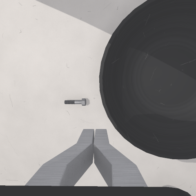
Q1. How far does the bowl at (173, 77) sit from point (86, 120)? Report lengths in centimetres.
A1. 11.4 centimetres

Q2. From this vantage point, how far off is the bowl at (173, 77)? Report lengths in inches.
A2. 7.8 inches

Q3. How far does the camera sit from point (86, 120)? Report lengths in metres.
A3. 0.225 metres

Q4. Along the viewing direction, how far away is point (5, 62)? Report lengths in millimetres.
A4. 222 millimetres

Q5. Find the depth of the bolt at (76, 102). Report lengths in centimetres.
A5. 21.5 centimetres

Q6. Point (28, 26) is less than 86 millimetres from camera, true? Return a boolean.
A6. false

